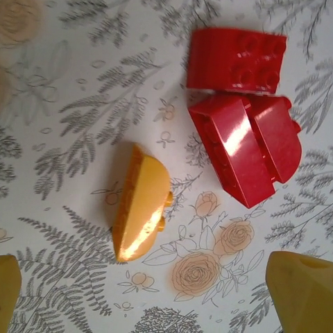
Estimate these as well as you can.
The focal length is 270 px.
my fingertips and the orange-yellow lego seen at x=139, y=204: how far apart?
2.1 inches
